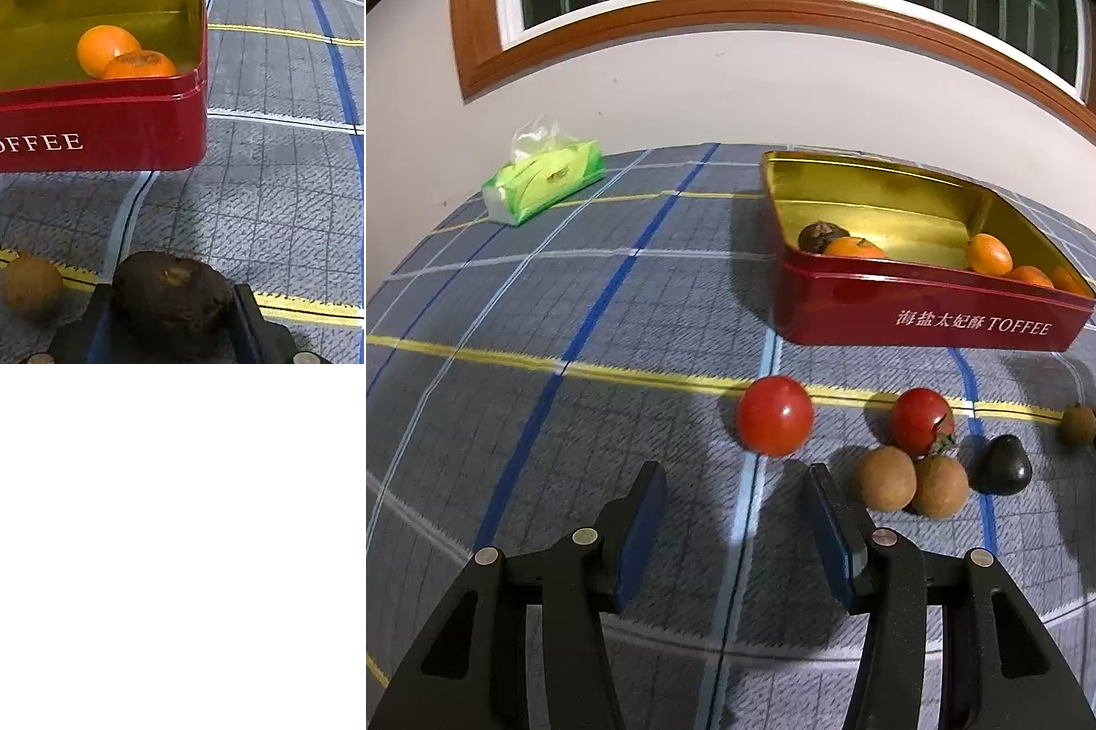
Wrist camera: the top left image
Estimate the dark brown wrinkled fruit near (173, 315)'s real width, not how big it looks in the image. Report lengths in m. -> ~0.037 meters
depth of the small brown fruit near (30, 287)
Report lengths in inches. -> ~4.6 inches
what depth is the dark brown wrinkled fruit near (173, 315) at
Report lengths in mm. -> ~101 millimeters
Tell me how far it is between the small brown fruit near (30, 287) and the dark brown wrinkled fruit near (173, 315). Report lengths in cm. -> ~5.2 centimeters
